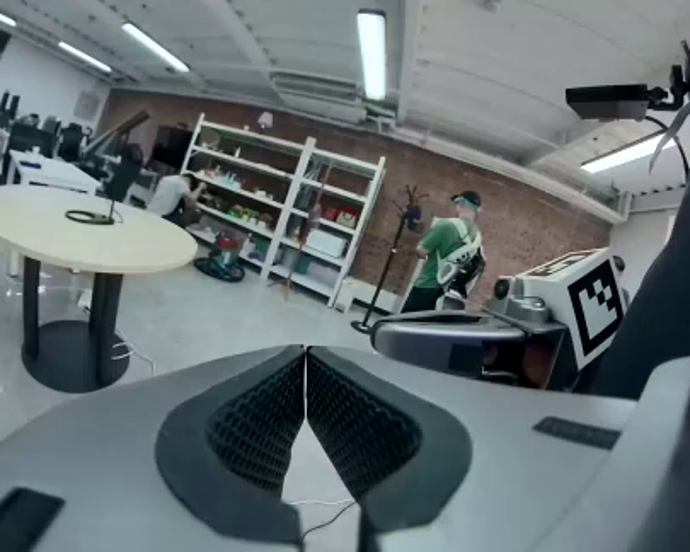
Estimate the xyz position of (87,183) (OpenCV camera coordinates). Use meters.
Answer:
(-1.793, -0.575, 1.178)

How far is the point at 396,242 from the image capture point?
2.869 m

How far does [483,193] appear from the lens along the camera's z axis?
11.359 ft

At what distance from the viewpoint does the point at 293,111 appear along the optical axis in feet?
11.574

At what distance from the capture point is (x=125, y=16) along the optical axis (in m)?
1.561

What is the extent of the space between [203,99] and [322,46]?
303.2 cm

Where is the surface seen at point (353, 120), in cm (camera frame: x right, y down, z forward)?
(18.6, -227.0, 334.4)

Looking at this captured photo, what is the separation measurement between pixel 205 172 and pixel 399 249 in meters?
3.172

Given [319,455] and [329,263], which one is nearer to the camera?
[319,455]

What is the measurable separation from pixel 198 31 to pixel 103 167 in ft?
10.689

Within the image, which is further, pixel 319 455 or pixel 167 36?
pixel 167 36

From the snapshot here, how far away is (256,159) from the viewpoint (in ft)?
12.098

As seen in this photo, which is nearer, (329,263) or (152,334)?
(152,334)

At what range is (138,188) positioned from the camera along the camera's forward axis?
4006mm

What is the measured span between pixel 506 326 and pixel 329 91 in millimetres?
3573

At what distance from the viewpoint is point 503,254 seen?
3575 millimetres

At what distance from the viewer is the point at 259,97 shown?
11.600ft

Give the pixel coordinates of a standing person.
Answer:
(445,253)
